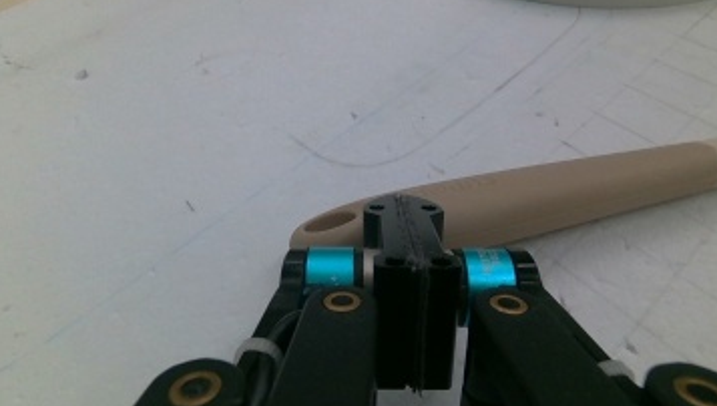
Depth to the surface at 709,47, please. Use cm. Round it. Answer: It's about 17cm away.
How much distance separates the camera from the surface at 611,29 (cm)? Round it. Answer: The camera is 18cm from the surface at 611,29.
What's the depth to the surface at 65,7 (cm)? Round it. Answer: I'd say 23cm.
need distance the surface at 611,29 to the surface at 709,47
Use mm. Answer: About 35mm.
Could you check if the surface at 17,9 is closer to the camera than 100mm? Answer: Nope.
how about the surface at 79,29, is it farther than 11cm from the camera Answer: Yep.
